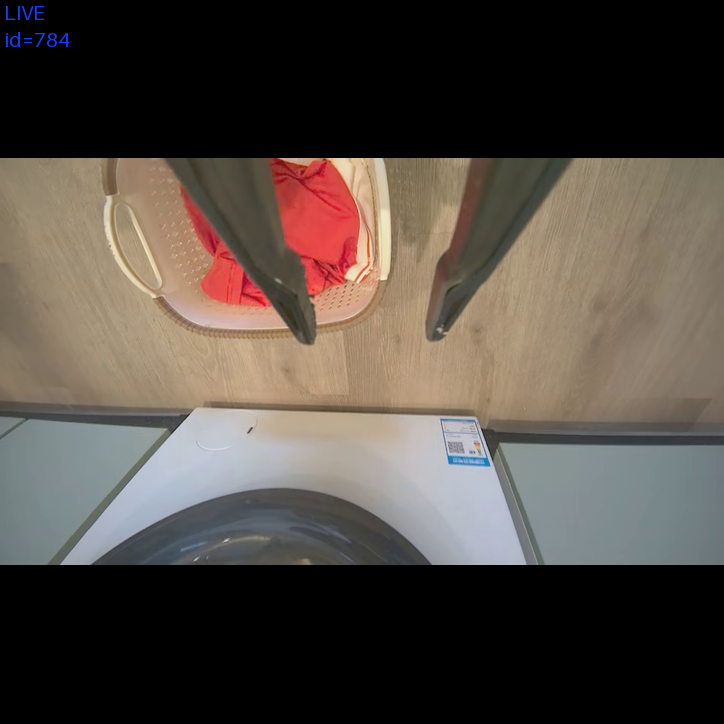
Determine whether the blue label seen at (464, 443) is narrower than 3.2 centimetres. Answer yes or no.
No
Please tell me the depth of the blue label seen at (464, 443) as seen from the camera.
About 49.1 centimetres
